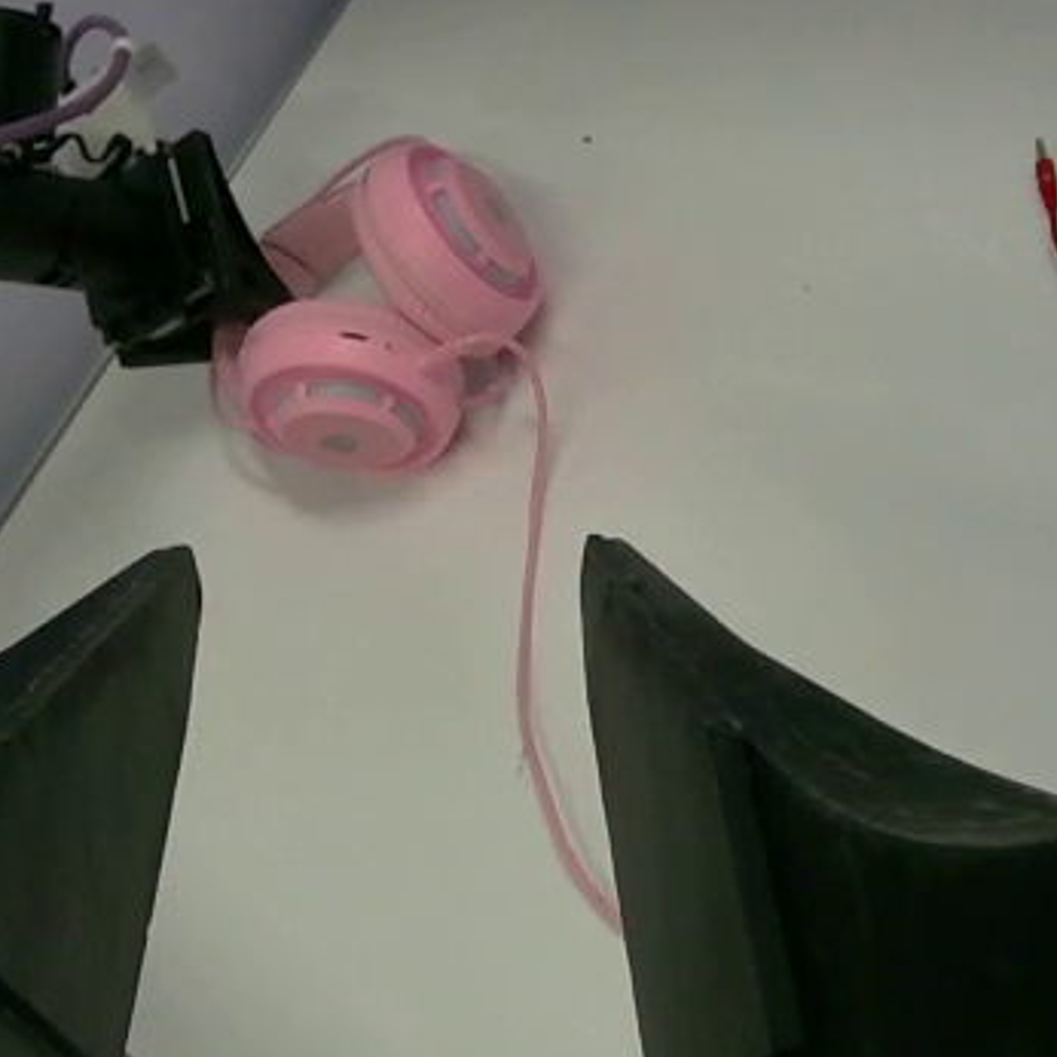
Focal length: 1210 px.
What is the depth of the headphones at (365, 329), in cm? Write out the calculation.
Real span ≈ 15.3 cm
Edge pixels: (280, 449), (479, 171)
Span in pixels = √((479 − 280)² + (449 − 171)²) = 342 px
Depth = focal length × real span / span in pixels = 1210 × 15.3 / 342 = 54.1 cm
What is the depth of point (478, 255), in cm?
53.0
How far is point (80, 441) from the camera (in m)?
0.758
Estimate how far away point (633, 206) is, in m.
0.594
